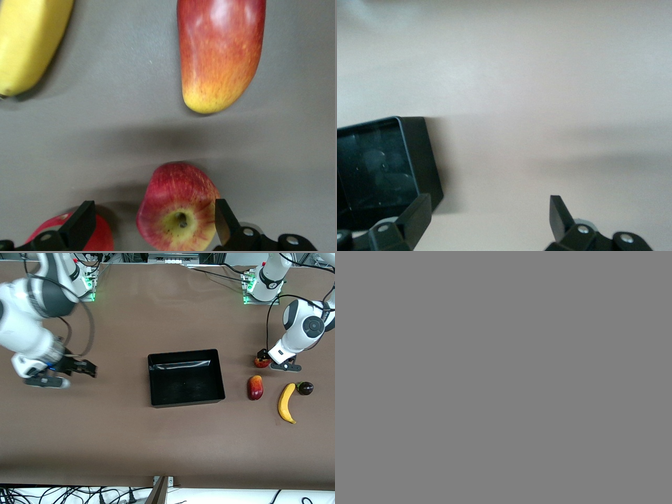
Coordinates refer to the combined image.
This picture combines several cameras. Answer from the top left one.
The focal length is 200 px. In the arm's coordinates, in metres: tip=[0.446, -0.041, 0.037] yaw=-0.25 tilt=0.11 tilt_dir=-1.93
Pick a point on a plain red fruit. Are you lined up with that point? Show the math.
Plain red fruit: pixel (101, 239)
Going straight down, the gripper lands at: (156, 204)
Offset right in the image ≈ -0.050 m
Offset up in the image ≈ -0.041 m
Image right, in the arm's axes = (cos(yaw), sin(yaw)) = (cos(-0.25), sin(-0.25)) = (0.969, -0.247)
Image up, in the arm's axes = (-sin(yaw), cos(yaw)) = (0.247, 0.969)
Move = offset right × image right + offset up × image up = -0.050 × (0.969, -0.247) + (-0.041) × (0.247, 0.969) = (-0.059, -0.027) m
New position = tip + move = (0.446, -0.041) + (-0.059, -0.027) = (0.387, -0.068) m
Length of the move = √((-0.059)² + (-0.027)²) = 0.065 m
Lined up (within 0.02 m)? 0.065 ≥ 0.02, so no
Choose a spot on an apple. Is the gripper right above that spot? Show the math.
Apple: pixel (178, 208)
Going straight down, the gripper lands at: (156, 204)
Offset right in the image ≈ 0.018 m
Offset up in the image ≈ 0.003 m
Image right, in the arm's axes = (cos(yaw), sin(yaw)) = (cos(-0.25), sin(-0.25)) = (0.969, -0.247)
Image up, in the arm's axes = (-sin(yaw), cos(yaw)) = (0.247, 0.969)
Move = offset right × image right + offset up × image up = 0.018 × (0.969, -0.247) + 0.003 × (0.247, 0.969) = (0.018, -0.002) m
New position = tip + move = (0.446, -0.041) + (0.018, -0.002) = (0.464, -0.043) m
Length of the move = √(0.018² + (-0.002)²) = 0.018 m
Lined up (within 0.02 m)? 0.018 < 0.02, so yes
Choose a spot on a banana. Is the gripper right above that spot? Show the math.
Banana: pixel (28, 44)
Going straight down, the gripper lands at: (156, 204)
Offset right in the image ≈ -0.094 m
Offset up in the image ≈ 0.127 m
Image right, in the arm's axes = (cos(yaw), sin(yaw)) = (cos(-0.25), sin(-0.25)) = (0.969, -0.247)
Image up, in the arm's axes = (-sin(yaw), cos(yaw)) = (0.247, 0.969)
Move = offset right × image right + offset up × image up = -0.094 × (0.969, -0.247) + 0.127 × (0.247, 0.969) = (-0.060, 0.146) m
New position = tip + move = (0.446, -0.041) + (-0.060, 0.146) = (0.386, 0.105) m
Length of the move = √((-0.060)² + 0.146²) = 0.158 m
Lined up (within 0.02 m)? 0.158 ≥ 0.02, so no
